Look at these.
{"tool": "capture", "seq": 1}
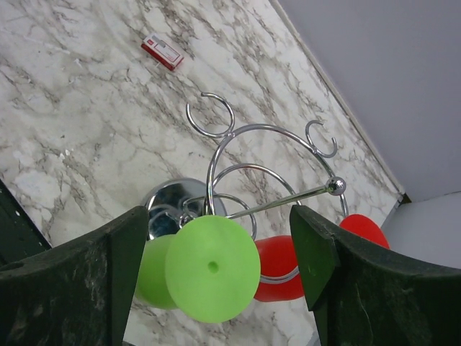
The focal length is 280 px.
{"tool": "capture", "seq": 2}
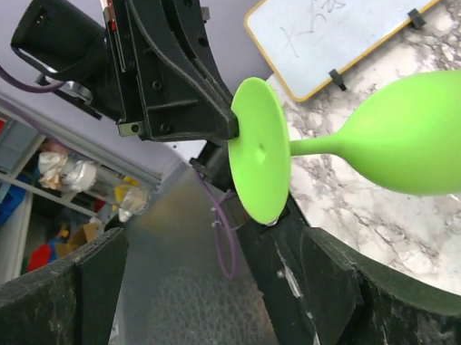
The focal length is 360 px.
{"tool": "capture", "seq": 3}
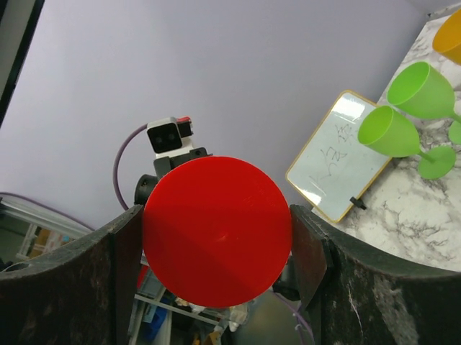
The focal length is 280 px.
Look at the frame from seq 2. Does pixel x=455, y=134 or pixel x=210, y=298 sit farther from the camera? Pixel x=210, y=298
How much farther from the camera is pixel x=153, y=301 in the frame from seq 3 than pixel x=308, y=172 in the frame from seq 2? 2015 mm
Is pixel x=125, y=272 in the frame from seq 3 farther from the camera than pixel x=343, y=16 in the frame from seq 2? Nope
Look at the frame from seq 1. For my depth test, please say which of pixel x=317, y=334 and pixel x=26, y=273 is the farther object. Pixel x=317, y=334
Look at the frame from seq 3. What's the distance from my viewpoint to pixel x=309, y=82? Approximately 836 mm
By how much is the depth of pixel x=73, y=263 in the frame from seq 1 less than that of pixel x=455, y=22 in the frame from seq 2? 466 mm
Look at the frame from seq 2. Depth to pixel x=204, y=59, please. Approximately 236 mm
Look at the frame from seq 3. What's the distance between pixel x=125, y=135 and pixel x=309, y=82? Approximately 559 mm
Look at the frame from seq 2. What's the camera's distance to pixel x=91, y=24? Approximately 304 mm
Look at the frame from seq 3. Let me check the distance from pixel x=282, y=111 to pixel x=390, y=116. Approximately 376 mm
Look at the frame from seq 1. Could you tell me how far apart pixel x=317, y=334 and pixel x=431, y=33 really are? Approximately 702 mm
